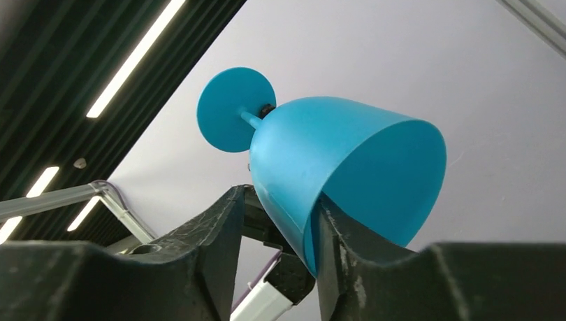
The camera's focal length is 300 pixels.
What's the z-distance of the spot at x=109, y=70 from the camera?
2.083 metres
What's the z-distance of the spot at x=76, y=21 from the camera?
1.718 metres
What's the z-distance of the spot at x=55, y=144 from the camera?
2.128 metres
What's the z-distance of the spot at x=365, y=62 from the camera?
0.706 metres
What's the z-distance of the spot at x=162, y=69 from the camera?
2.441 metres
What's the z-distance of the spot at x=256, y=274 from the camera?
0.793 metres
